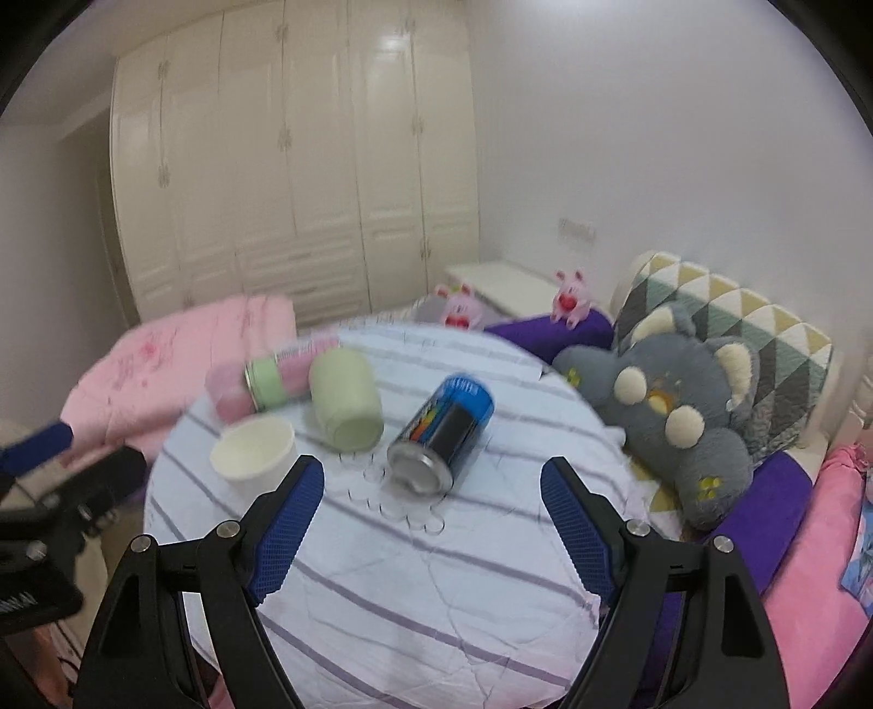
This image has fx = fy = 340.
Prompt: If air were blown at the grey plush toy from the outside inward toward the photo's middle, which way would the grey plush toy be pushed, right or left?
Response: left

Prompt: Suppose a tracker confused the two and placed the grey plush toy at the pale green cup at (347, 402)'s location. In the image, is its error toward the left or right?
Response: left

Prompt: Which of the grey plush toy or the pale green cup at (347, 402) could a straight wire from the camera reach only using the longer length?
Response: the grey plush toy

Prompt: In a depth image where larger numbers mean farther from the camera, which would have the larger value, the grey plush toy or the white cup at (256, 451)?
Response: the grey plush toy

